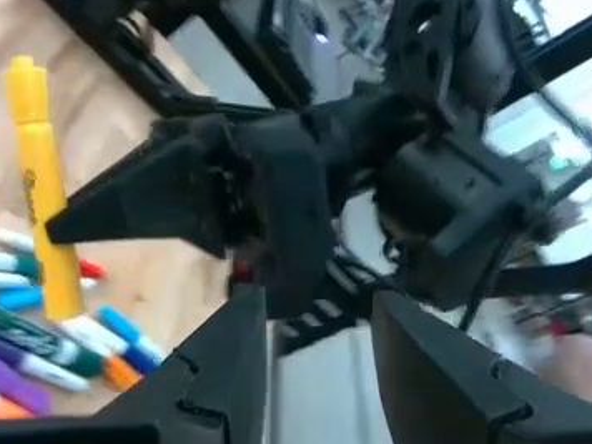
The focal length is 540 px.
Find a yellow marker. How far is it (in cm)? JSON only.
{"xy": [27, 77], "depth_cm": 23.2}
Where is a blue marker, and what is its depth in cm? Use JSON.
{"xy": [112, 320], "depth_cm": 42.6}
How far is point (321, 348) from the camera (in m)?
2.582
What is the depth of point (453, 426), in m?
0.070
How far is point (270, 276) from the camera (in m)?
0.216
